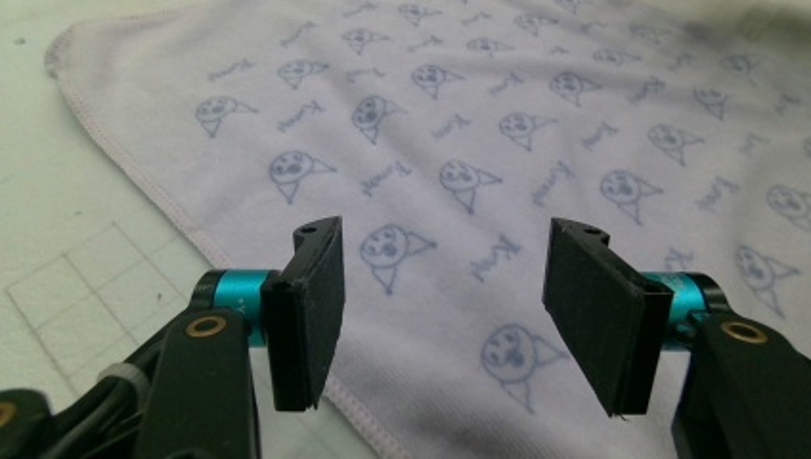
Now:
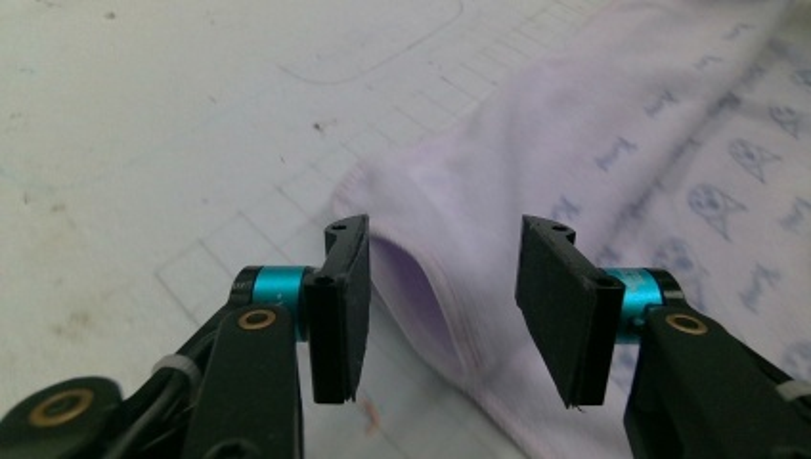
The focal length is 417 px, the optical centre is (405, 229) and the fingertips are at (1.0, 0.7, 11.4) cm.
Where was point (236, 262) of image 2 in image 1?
[98, 275]
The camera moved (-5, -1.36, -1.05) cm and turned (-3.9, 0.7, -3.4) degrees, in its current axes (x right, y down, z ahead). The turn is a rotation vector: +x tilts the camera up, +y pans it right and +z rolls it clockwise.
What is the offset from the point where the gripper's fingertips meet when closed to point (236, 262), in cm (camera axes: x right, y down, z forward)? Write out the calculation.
In image 1: (98, 275)
Lens distortion: small
Without the rotation = (98, 275) rotated by (3.9, -0.7, 3.4) degrees = (90, 228)
Parallax in x = 90 - 236 = -146 px
Pixels from centre = 90 - 405 = -315 px
Depth = (focal length × move right - pixels from centre × move ahead) / parallax = (417 × (-5) - (-315) × (-1.05)) / (-146) = (-2085 - 330.75) / (-146) = -2415.75 / (-146) = 16.5 cm
Right of the camera = (x - centre x) × depth / focal length = (236 - 405) × 16.5 / 417 = -6.7 cm
Down from the camera = (y - centre y) × depth / focal length = (262 - 229) × 16.5 / 417 = 1.3 cm
Offset = (right, down, depth) - fingertips = (-6.7, 1.3, 16.5) - (1.0, 0.7, 11.4) = (-7.7, 0.6, 5.1) cm
Between the fingers? no
